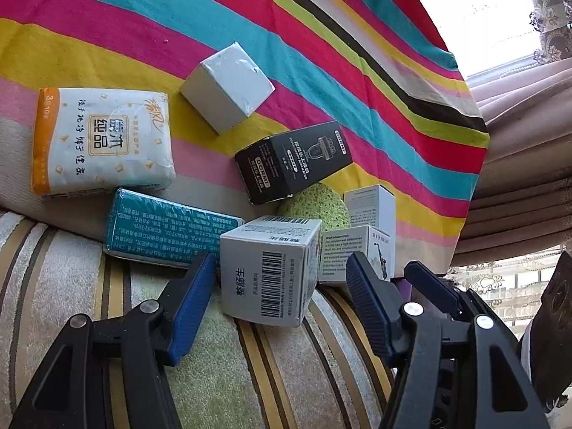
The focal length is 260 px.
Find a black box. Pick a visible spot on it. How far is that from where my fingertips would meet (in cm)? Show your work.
Where the fingertips would meet: at (279, 255), depth ≈ 13.1 cm
Black box: at (278, 166), depth ≈ 15.5 cm
Ahead = object depth − fingertip depth = 15.5 − 13.1 = 2.4 cm
Right of the fingertips ≈ 0.0 cm
Down from the fingertips ≈ -4.7 cm
Distance = √(ahead² + right² + down²) = √(2.4² + 0.0² + (-4.7)²) = 5.3 cm
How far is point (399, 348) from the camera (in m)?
0.063
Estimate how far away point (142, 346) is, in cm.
5.6
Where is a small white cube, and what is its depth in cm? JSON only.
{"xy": [226, 87], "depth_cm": 14.6}
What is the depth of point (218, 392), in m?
0.080
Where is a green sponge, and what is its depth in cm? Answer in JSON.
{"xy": [316, 202], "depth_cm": 20.5}
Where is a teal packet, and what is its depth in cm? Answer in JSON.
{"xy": [150, 229], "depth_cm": 10.7}
